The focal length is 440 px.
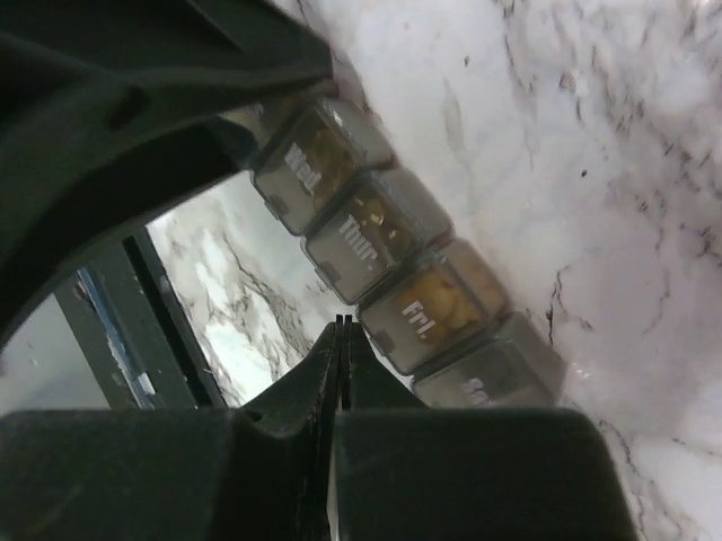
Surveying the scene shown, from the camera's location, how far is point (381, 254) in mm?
130

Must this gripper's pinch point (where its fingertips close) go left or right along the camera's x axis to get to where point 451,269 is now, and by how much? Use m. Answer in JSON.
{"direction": "right", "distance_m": 0.031}

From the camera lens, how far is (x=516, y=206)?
0.128 meters

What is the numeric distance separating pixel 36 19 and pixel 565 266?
0.129 m

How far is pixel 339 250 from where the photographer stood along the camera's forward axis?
137mm

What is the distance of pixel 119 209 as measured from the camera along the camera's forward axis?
0.117 m

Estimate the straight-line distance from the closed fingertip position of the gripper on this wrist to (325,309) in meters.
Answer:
0.037

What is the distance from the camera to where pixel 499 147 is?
125 millimetres

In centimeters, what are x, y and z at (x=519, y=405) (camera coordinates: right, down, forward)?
(4.3, 3.7, 12.3)

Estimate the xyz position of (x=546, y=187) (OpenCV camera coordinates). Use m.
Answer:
(0.050, -0.024, 0.122)

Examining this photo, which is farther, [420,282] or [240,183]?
[240,183]

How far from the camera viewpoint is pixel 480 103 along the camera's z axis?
0.407 ft

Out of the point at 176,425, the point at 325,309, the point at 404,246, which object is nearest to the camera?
the point at 176,425

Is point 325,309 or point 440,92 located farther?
point 325,309

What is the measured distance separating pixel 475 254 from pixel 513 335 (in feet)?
0.092

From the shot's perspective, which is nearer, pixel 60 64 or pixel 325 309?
pixel 60 64

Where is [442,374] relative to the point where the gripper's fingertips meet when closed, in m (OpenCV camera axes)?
(0.029, 0.010, -0.020)

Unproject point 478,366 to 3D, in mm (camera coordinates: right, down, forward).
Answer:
(32, 26, 124)

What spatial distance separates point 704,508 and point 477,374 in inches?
3.03

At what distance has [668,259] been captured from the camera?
0.111 metres

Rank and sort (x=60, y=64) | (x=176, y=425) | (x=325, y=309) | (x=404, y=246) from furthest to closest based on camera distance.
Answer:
(x=325, y=309)
(x=404, y=246)
(x=60, y=64)
(x=176, y=425)

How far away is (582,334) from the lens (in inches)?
5.09

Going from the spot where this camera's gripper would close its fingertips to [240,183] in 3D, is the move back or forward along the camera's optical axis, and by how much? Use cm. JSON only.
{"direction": "forward", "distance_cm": 3.9}

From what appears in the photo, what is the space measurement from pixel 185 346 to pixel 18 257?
0.183m

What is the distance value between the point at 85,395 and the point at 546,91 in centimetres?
41.3

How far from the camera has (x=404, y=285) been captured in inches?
5.12

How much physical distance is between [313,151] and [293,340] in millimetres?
99
